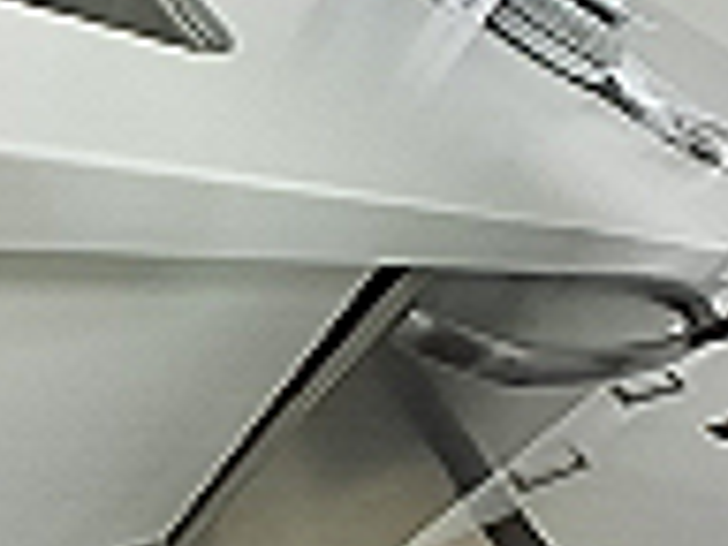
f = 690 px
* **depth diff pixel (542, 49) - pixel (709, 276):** 12 in
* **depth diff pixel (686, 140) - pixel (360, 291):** 29 in
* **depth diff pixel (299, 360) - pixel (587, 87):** -27 in
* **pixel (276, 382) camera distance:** 18 in
